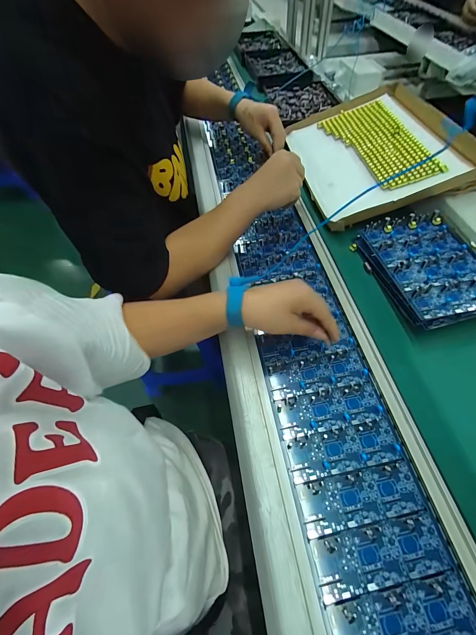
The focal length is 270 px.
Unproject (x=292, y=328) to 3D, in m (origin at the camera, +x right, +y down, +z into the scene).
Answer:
(0.068, 0.016, 0.324)

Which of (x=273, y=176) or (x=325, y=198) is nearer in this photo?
(x=273, y=176)

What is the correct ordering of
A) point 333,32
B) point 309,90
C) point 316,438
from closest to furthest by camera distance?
point 316,438 < point 309,90 < point 333,32

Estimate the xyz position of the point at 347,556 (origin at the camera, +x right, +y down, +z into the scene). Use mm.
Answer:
(108, 237, 238)

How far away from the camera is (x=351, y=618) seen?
21.3 centimetres

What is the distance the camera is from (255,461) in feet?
0.94

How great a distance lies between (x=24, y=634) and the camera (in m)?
0.14

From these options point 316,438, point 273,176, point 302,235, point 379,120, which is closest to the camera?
point 316,438

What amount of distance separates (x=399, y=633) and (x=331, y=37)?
6.354 feet

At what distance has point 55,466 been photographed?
0.18m

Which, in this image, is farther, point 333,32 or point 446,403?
point 333,32

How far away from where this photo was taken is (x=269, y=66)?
37.19 inches

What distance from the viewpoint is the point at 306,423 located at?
31.4cm

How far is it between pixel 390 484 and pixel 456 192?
0.78 m

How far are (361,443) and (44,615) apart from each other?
0.982ft

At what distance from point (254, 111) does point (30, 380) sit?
641 millimetres

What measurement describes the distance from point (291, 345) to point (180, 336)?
153 millimetres

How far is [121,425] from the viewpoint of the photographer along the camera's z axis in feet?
0.85

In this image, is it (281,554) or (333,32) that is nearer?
(281,554)

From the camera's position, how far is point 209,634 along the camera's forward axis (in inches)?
11.75

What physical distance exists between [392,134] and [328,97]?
307 mm

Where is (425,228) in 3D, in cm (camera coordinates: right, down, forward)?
(31.4, -14.4, 44.0)

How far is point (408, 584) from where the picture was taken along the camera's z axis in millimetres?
222
